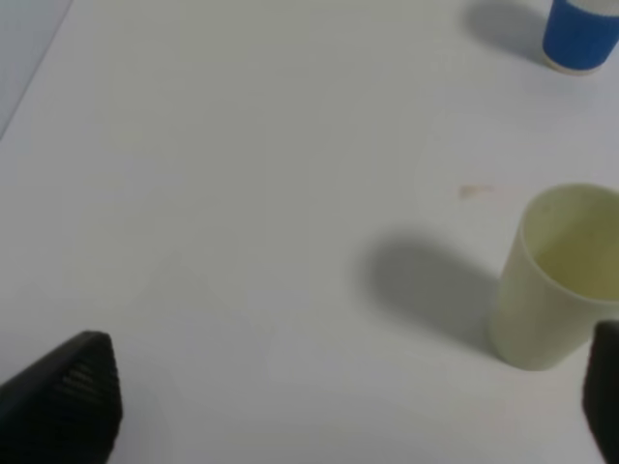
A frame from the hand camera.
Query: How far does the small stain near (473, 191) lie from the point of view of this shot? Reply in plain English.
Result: Approximately 0.44 m.
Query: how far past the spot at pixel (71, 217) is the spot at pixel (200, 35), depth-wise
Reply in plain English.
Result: Estimated 0.15 m.
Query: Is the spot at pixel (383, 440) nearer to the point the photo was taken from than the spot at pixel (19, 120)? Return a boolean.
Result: True
